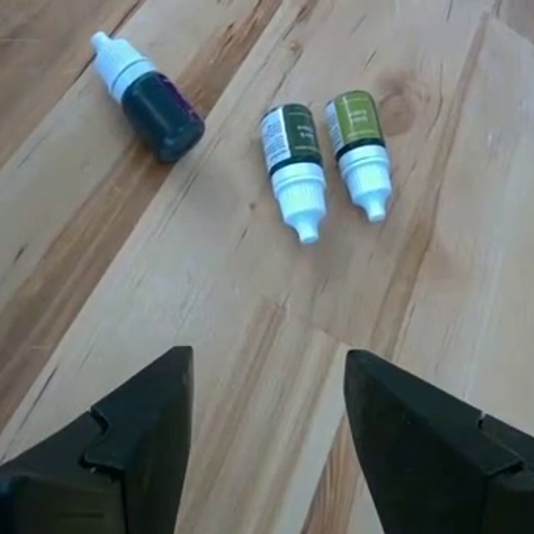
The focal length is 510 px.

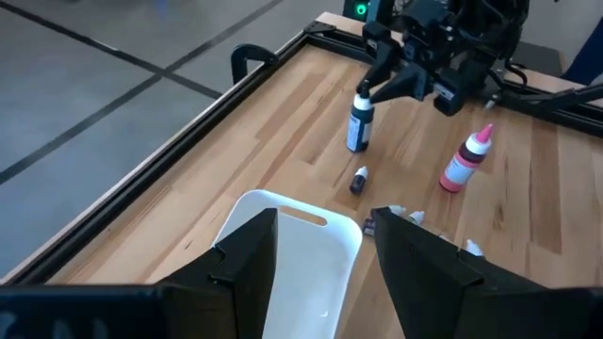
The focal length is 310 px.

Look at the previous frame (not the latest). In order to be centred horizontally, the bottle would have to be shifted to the right.
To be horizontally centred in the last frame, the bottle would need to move left.
